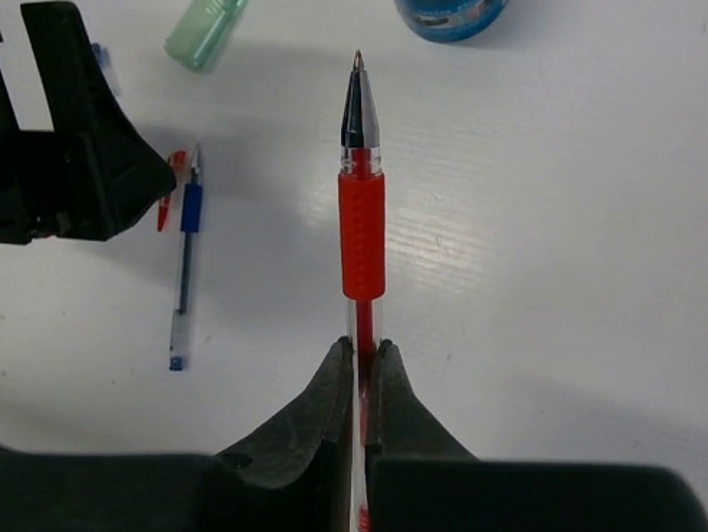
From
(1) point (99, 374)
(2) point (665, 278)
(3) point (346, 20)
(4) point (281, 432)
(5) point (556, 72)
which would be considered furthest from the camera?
(1) point (99, 374)

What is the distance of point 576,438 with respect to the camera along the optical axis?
0.27m

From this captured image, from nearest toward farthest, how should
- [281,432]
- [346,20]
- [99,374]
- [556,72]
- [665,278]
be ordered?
[281,432] < [665,278] < [556,72] < [346,20] < [99,374]

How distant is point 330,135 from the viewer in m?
0.33

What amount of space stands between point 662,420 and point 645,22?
19.7 centimetres

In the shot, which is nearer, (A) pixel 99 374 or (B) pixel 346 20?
(B) pixel 346 20

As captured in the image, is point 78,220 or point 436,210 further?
point 436,210

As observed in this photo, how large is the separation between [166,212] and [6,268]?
133mm

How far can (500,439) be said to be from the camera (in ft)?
0.93

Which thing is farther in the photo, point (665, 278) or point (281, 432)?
point (665, 278)

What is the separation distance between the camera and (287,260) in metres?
0.33

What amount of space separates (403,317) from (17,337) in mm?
269

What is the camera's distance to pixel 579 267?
27.6 cm

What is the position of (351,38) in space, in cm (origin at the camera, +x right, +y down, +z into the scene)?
(-0.1, -13.0, 32.6)

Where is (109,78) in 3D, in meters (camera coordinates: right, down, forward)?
(-0.159, -0.123, 0.380)

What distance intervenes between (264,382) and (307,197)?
110mm

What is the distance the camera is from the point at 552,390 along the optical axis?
0.904 ft

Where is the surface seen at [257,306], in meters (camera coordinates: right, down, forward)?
(-0.056, 0.024, 0.333)

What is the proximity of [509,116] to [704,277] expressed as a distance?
12.5cm

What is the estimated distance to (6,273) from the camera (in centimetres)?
39.6

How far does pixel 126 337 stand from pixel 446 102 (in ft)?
0.79

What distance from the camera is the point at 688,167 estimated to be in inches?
10.35

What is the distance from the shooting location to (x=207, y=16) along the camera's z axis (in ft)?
1.13
